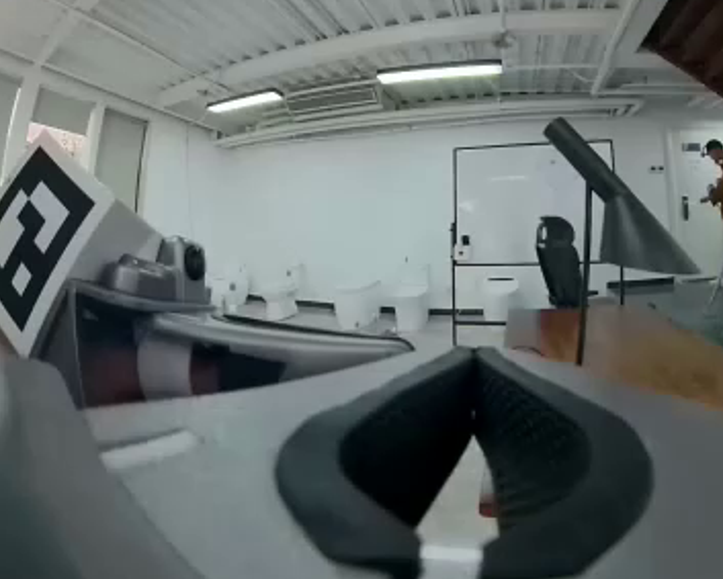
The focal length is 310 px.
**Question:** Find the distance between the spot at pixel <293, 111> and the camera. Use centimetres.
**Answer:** 376.7 cm

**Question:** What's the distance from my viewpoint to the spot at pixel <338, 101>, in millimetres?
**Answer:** 3364 mm

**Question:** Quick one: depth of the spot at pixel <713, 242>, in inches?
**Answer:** 87.8 in

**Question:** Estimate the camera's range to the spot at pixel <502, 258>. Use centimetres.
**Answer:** 205.5 cm

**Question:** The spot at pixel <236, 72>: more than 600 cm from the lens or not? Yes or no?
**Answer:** no

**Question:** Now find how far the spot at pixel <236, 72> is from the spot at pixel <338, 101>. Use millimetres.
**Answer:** 1221 mm

